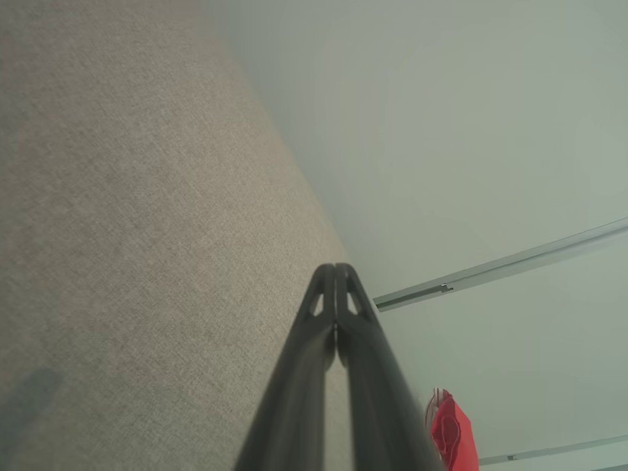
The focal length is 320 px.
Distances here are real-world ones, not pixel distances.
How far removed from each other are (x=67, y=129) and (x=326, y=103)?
612 mm

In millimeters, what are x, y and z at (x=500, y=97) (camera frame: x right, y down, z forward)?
(402, -298, 660)

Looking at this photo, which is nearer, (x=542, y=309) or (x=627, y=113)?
(x=627, y=113)

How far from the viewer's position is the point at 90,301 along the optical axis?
0.162 metres

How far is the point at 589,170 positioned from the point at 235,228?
843 mm

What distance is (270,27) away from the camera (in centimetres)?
66.7

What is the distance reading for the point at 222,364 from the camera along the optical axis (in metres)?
0.214

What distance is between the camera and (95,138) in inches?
7.64

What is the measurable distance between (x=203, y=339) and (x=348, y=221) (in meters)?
0.677

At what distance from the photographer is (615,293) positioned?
0.834 m

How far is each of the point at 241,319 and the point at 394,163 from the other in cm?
62.6

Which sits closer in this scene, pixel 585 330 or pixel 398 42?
pixel 398 42

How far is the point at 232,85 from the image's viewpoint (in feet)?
1.278

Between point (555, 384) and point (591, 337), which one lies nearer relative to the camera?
point (591, 337)

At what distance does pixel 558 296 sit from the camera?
2.876 feet

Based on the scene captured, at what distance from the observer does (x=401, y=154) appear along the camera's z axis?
2.469ft

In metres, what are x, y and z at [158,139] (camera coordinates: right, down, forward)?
(-0.108, -0.068, 0.238)

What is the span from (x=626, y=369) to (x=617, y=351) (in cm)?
11.3

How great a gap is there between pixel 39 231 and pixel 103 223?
0.030m

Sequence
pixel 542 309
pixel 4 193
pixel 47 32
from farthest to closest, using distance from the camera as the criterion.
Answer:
pixel 542 309 → pixel 47 32 → pixel 4 193

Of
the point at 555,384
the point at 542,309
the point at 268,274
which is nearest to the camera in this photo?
the point at 268,274

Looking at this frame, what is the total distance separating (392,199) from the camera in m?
0.811

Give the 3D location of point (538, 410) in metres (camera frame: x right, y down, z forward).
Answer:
(0.872, 0.679, 1.122)
